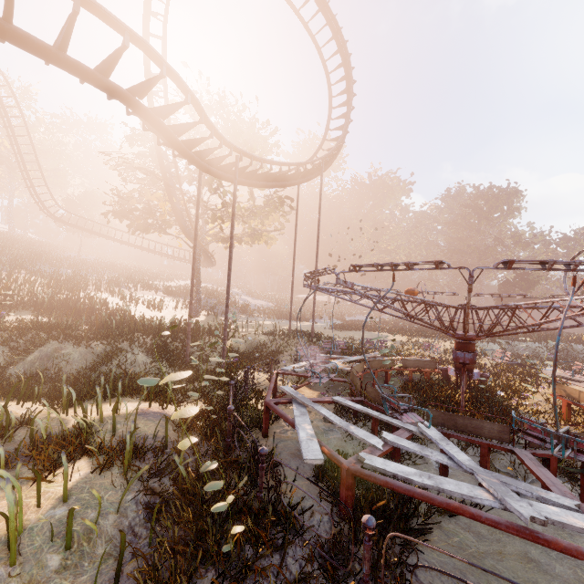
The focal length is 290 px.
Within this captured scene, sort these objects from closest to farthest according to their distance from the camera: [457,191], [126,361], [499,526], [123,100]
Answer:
[499,526]
[123,100]
[126,361]
[457,191]

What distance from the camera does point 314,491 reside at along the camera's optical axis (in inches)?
207

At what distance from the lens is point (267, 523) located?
426 centimetres

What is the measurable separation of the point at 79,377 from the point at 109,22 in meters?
10.9

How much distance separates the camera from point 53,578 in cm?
369

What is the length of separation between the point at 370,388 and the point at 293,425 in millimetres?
2662

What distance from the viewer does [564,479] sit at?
621 centimetres

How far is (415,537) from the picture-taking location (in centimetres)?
415

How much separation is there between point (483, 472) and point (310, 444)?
2.65 metres

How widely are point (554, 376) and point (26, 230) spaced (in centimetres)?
7890

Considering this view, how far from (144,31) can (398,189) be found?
2761 inches

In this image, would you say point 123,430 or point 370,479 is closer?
point 370,479

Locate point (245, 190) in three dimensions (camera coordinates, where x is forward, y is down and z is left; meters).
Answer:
(59.12, -20.60, 9.52)

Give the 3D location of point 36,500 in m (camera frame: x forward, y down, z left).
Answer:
(4.76, 3.40, 4.17)

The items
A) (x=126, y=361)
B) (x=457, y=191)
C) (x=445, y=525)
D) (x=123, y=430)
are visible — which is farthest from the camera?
(x=457, y=191)

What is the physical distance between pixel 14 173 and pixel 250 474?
2617 inches

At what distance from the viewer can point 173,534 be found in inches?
166

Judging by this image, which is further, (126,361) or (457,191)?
(457,191)

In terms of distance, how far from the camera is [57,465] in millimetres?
5535

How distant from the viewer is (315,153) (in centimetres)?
2120

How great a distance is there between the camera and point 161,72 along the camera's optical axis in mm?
7926

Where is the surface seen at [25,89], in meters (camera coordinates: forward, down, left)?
(50.72, -35.11, 46.36)

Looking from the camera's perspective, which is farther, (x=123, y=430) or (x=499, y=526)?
(x=123, y=430)
